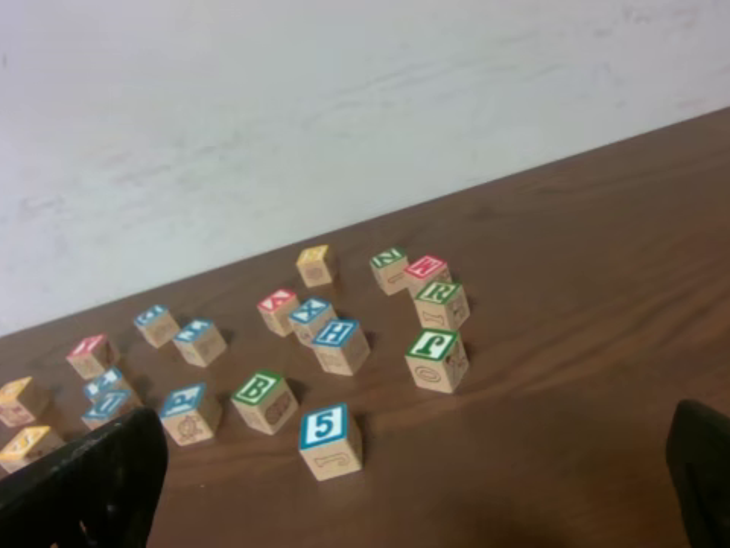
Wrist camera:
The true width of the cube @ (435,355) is 41 mm.
